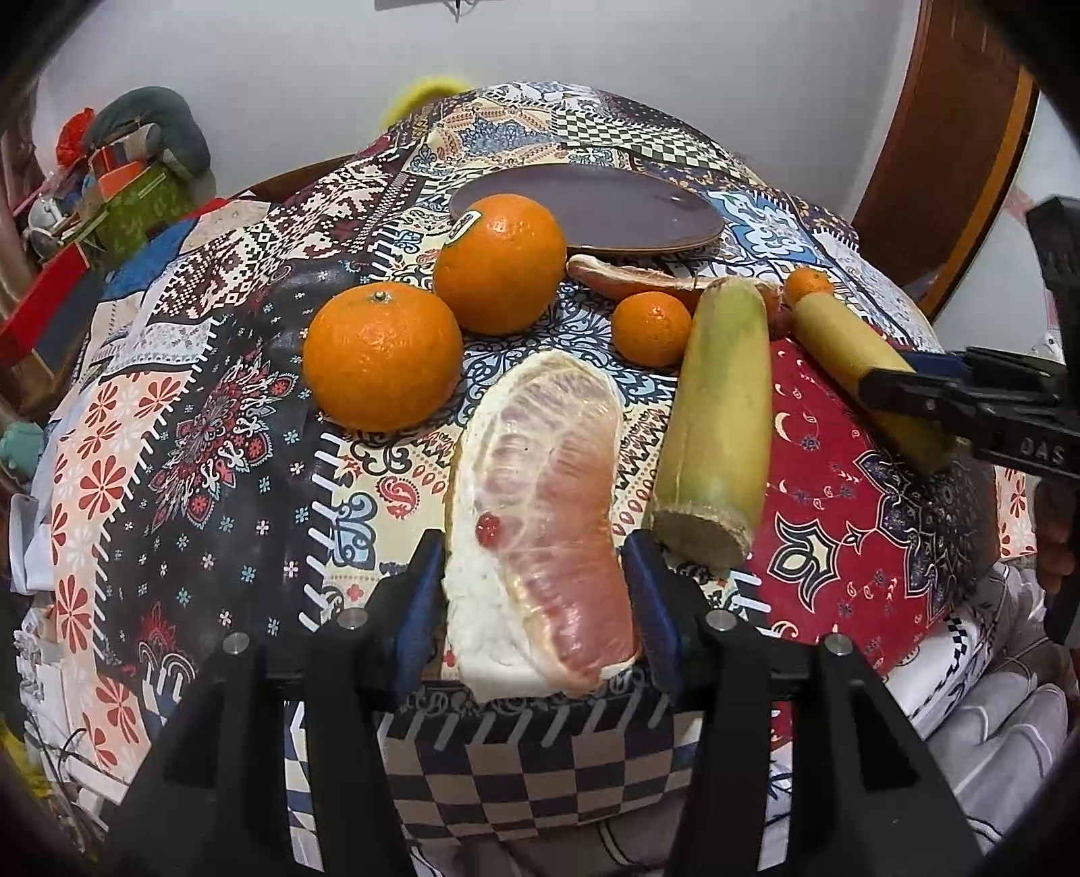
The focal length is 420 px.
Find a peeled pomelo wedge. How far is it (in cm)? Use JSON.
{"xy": [538, 616], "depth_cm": 9.7}
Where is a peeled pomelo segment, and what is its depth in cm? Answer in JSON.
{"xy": [545, 464], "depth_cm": 12.4}
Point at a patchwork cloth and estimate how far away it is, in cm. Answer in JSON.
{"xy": [211, 506], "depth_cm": 12.4}
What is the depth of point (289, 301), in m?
0.189
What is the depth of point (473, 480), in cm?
11.8
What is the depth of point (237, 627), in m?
0.104
